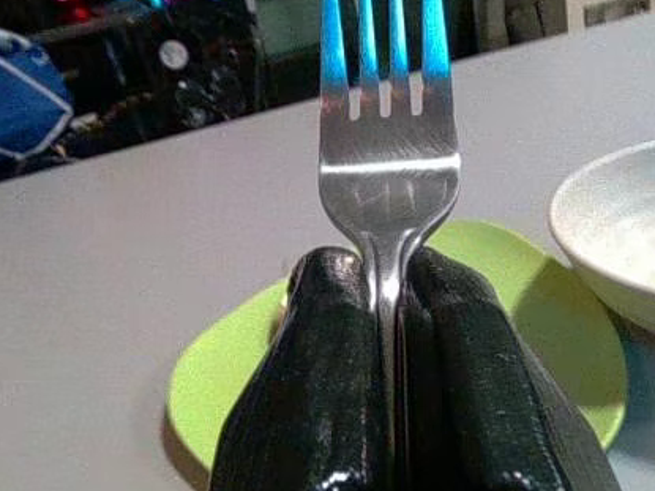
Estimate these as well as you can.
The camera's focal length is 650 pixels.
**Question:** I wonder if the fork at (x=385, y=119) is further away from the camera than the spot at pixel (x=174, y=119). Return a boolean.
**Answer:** False

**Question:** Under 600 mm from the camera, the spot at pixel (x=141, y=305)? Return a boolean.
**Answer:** True

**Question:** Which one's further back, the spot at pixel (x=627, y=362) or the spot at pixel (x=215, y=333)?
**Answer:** The spot at pixel (x=215, y=333).

